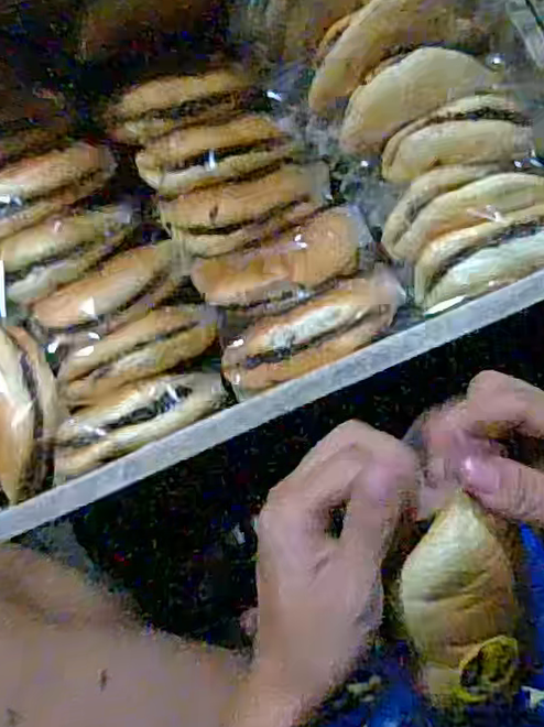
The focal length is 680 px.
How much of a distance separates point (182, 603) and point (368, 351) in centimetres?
18.9

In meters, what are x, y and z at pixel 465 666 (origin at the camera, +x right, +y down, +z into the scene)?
(0.081, 0.124, 0.297)

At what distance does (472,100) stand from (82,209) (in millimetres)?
327

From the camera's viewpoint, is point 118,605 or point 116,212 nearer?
point 118,605

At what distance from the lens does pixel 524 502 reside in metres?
0.247

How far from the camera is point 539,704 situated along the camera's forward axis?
0.438 meters

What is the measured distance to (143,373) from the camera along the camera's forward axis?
0.525m

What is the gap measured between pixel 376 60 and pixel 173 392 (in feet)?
1.023

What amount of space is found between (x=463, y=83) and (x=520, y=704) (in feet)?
1.414

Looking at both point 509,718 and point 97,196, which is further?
point 97,196

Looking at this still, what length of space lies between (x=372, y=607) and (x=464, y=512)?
4.9 centimetres

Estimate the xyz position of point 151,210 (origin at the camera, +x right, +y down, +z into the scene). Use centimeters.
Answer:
(-10.4, -13.4, 58.3)

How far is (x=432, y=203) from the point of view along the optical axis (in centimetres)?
52.3

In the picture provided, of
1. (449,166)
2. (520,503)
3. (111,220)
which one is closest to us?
(520,503)

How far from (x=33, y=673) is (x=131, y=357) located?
221 mm

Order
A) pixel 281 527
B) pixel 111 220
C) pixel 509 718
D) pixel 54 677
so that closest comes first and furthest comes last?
pixel 281 527 < pixel 54 677 < pixel 509 718 < pixel 111 220

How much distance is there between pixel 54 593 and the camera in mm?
402

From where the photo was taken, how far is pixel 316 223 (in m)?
0.537

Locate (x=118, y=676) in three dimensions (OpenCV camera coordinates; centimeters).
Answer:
(-8.3, 16.7, 39.8)

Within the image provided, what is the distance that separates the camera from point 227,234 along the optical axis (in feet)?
1.752

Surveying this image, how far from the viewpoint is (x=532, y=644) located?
44.9 centimetres

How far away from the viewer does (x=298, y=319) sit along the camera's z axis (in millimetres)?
500

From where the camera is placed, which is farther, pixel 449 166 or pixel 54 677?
pixel 449 166
